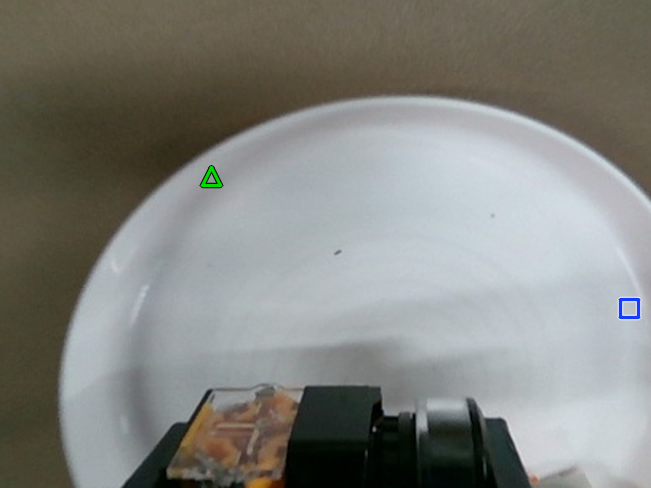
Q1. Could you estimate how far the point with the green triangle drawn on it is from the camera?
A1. roughly 162 mm

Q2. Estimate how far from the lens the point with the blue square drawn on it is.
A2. roughly 177 mm

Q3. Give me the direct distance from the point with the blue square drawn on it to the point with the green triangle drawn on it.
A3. roughly 125 mm

